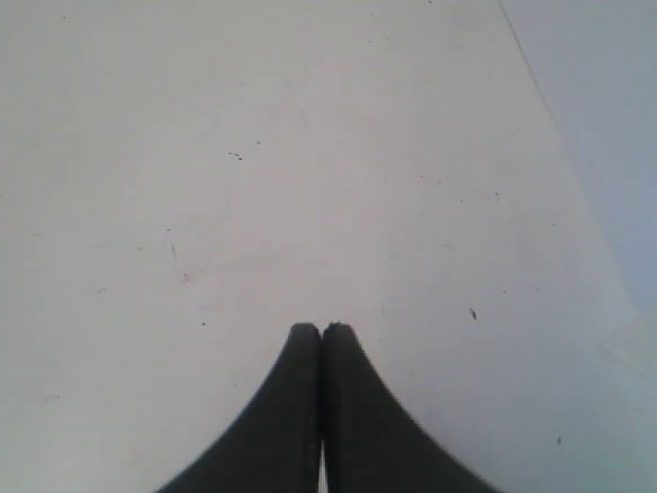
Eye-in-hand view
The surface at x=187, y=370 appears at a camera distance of twenty-four centimetres.
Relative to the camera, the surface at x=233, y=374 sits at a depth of twenty-four centimetres.
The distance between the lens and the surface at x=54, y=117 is thirty-one centimetres.
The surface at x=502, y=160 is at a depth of thirty-two centimetres.
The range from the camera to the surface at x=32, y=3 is thirty-six centimetres.
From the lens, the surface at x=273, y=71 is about thirty-five centimetres away.
